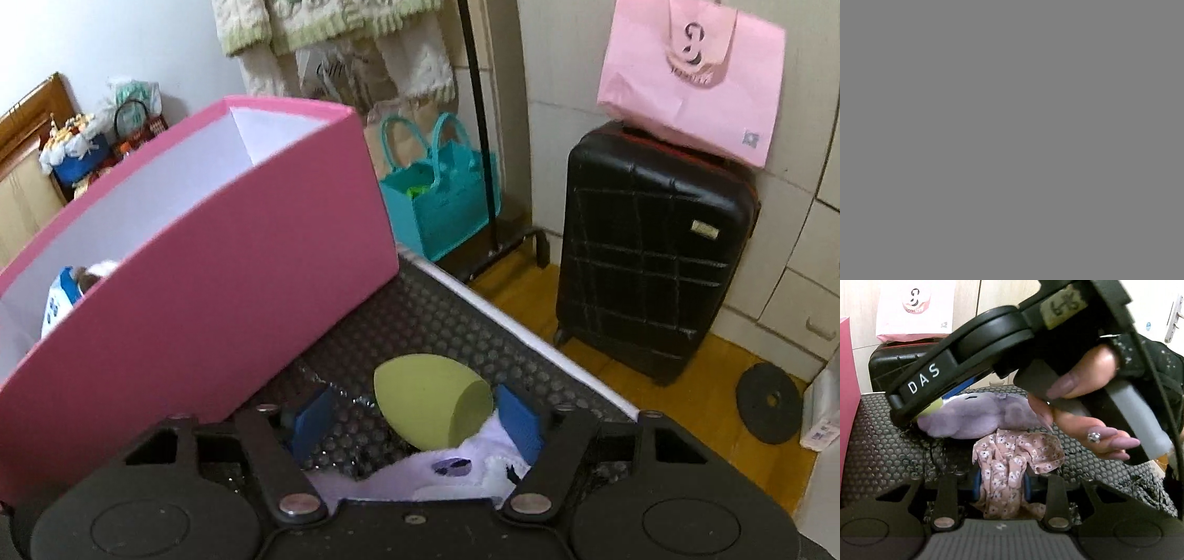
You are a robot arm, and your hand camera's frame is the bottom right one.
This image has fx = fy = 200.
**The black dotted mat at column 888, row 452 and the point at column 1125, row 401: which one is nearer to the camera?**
the point at column 1125, row 401

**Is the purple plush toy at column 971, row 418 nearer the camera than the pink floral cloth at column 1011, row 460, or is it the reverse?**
the pink floral cloth

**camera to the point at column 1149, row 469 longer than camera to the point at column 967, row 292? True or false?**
false

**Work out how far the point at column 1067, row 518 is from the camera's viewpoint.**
0.06 metres

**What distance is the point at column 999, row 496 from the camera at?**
0.12 metres

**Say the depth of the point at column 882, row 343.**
0.70 metres

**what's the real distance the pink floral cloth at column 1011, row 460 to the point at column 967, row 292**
0.90 metres

